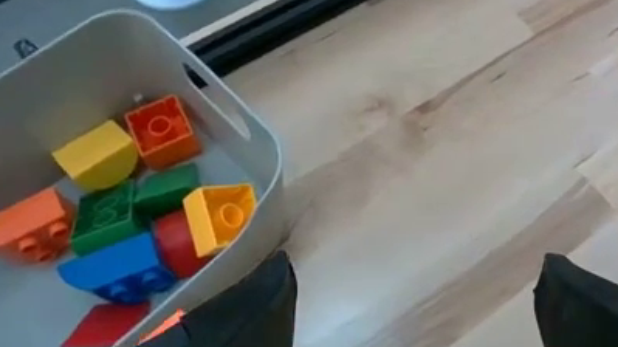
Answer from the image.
Plotting raw top-origin pixel (x, y) centers on a standard y-up chart, which point sits nearer the chart's bottom, the red block at column 109, row 321 or the orange block at column 24, row 234?
[A] the orange block [B] the red block
Answer:
A
If the wrist camera were remounted upside down, on which side of the orange block at column 24, row 234 would the gripper show up in its photos, left or right?
[A] right [B] left
Answer:
B
Would a gripper nudging the orange block at column 24, row 234 straight to the image's vertical midline push it left or right?
[A] right [B] left
Answer:
A
If you push the red block at column 109, row 321 sideways from its right side, as seen from the camera, does it move toward the gripper or away from the gripper?
[A] toward the gripper [B] away from the gripper
Answer:
B
